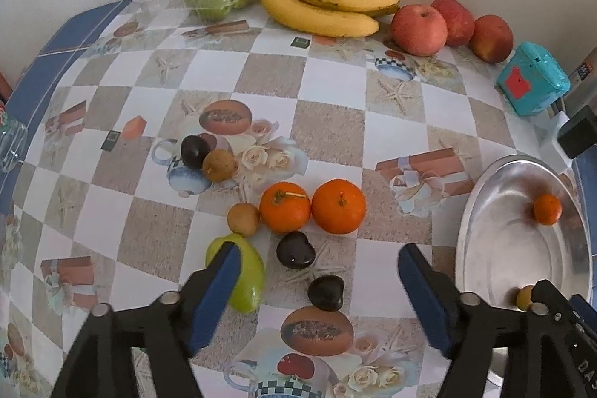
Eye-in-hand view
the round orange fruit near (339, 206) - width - 38 millimeters
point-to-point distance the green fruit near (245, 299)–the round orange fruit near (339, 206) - 88 millimeters
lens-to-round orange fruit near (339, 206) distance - 176 millimeters
